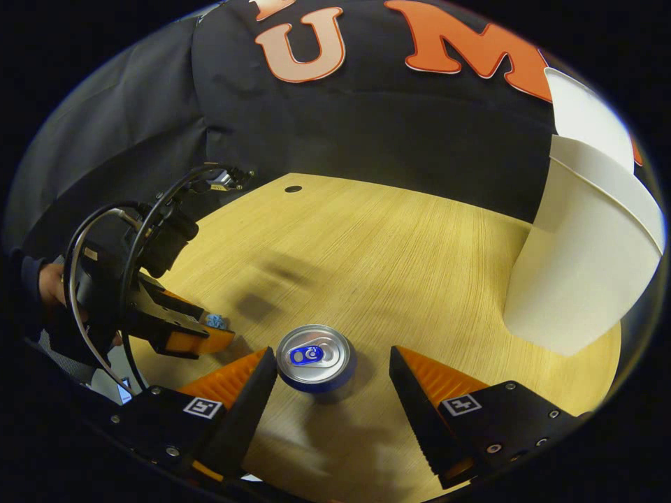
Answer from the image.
Q1. How much distance separates the camera from the spot at pixel column 227, row 225 in mm? Leave out the unit.
A1. 467

Q2. Between the spot at pixel column 231, row 372 and the spot at pixel column 458, row 256, what's the distance in mm? Leave out the unit.
A2. 365

Q3. The spot at pixel column 435, row 383 is how far from the camera in mm? Leave out the unit.
A3. 90

Q4. Could you estimate how far the spot at pixel column 313, row 291 is from the camera in mm? Leave out the unit.
A4. 304

